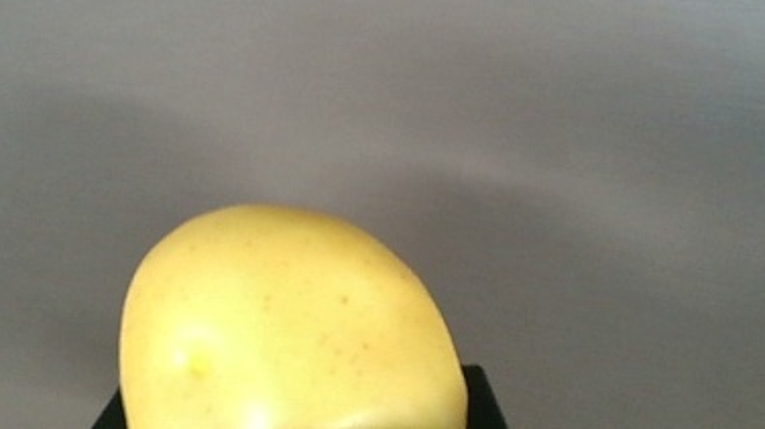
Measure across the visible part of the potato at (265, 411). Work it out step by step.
Real size ≈ 5.5 cm
Edge pixels: (127, 411), (464, 411)
Apparent size = 464 - 127 = 337 px
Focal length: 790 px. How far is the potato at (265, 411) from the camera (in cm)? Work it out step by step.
Depth = focal length × real size / apparent size = 790 × 5.5 / 337 = 12.9 cm
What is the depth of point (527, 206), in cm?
22.0
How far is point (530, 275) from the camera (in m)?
0.224
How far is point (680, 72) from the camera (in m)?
0.211
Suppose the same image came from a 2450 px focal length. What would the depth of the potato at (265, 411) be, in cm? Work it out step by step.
Depth = focal length × real size / apparent size = 2450 × 5.5 / 337 = 40.0 cm
